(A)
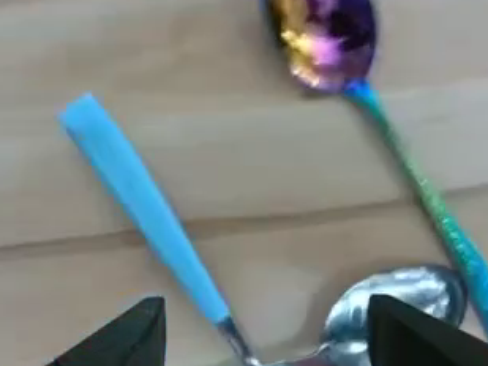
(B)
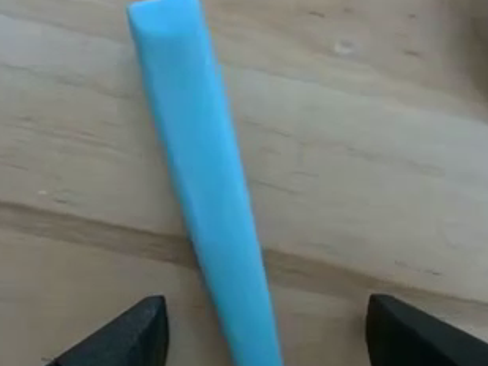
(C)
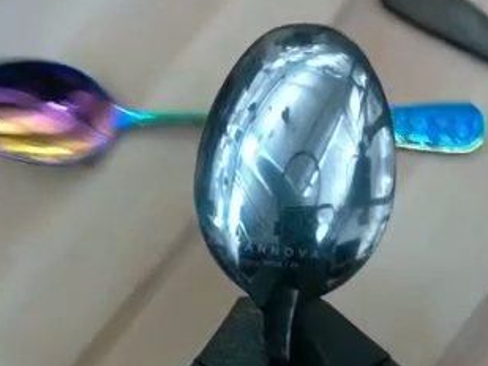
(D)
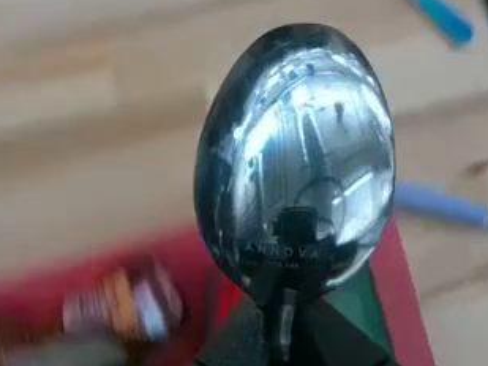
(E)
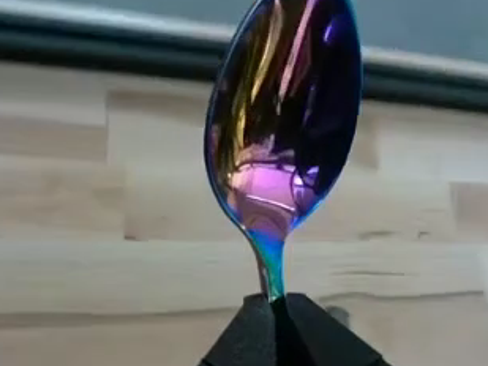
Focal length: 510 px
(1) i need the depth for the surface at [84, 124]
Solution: 11.2 inches
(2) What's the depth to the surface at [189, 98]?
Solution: 12.2 inches
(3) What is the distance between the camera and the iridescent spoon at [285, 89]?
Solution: 4.5 inches
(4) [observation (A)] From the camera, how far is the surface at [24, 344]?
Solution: 7.1 inches
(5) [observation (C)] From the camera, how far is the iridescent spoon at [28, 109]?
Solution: 6.5 inches
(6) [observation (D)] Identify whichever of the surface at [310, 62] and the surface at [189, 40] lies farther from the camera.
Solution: the surface at [189, 40]
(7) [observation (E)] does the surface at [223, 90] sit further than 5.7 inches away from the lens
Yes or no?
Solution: no
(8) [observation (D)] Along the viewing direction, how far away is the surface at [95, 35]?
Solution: 12.2 inches
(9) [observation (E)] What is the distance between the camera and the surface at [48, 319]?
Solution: 9.6 inches
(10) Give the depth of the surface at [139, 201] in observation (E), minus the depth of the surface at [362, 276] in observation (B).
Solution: 6.7 inches
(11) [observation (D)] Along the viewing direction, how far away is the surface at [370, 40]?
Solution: 13.4 inches
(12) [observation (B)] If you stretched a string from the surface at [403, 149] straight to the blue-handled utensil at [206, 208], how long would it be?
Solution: 1.8 inches
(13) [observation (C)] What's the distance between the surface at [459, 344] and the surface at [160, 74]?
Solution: 5.4 inches
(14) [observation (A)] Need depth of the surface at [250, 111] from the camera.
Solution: 7.1 inches
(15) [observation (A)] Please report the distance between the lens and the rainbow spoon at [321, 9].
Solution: 6.5 inches
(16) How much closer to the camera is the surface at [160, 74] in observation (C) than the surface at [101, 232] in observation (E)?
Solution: 3.3 inches
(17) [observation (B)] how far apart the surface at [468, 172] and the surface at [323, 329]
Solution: 1.8 inches
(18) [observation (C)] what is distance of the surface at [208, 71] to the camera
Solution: 7.2 inches
